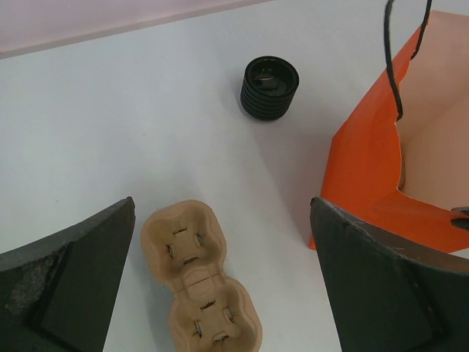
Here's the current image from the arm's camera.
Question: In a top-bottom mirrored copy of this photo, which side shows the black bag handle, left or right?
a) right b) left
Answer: a

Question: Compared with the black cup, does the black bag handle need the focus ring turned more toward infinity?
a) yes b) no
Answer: b

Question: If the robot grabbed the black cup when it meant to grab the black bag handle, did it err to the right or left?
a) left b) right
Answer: a

